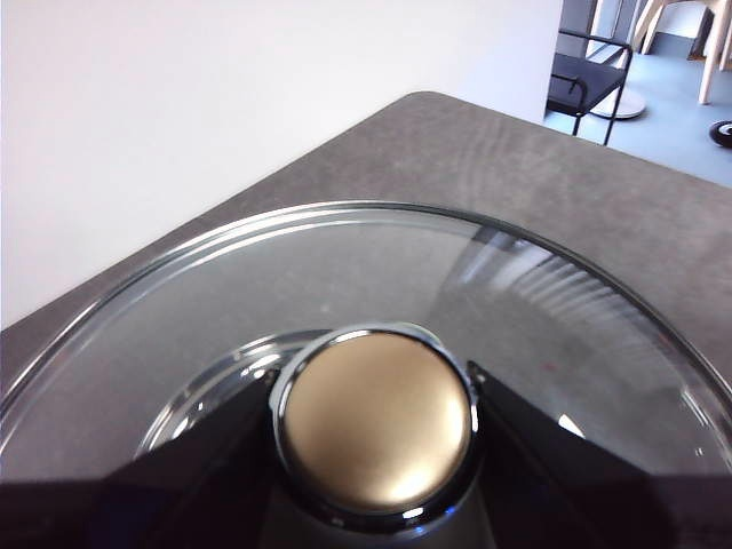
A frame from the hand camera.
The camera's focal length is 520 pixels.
The camera sees the spot at pixel x=622, y=154 at a depth of 33 inches.
The actual distance between the spot at pixel x=622, y=154 and the spot at pixel x=655, y=104 is close to 78 inches.
Comparing how far the spot at pixel x=157, y=384 and the spot at pixel x=647, y=134 are from the camera, the nearer is the spot at pixel x=157, y=384.
Out of the spot at pixel x=655, y=104 and the spot at pixel x=212, y=518, closest to the camera is the spot at pixel x=212, y=518.
When the spot at pixel x=23, y=232 and the spot at pixel x=579, y=320 are compared by distance to the camera, the closer is the spot at pixel x=579, y=320.
